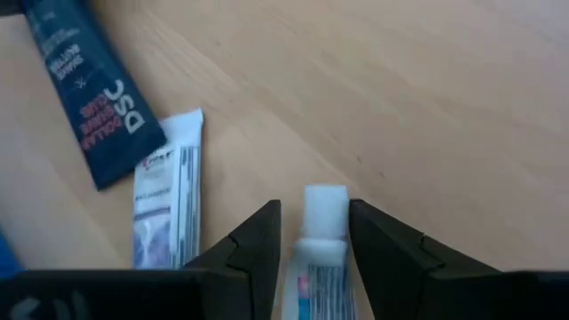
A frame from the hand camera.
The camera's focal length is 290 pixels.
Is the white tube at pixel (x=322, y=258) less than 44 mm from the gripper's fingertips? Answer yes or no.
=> Yes
